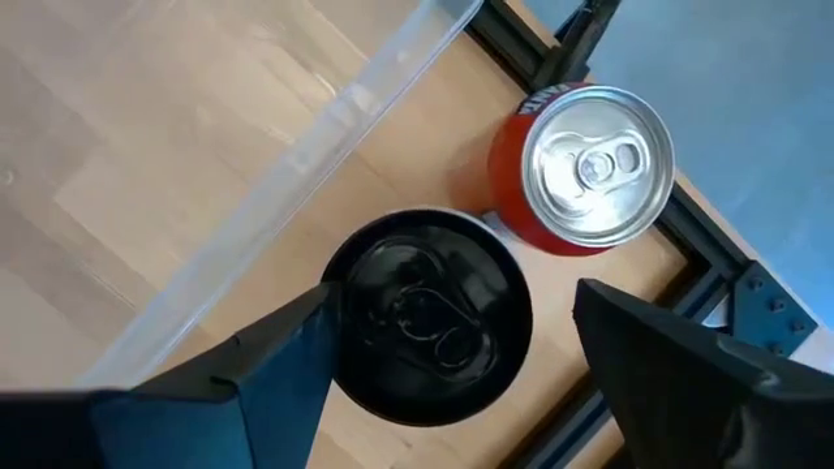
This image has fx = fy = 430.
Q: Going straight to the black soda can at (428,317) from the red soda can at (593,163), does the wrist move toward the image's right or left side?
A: left
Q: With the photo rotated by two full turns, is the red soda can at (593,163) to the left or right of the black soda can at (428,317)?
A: right
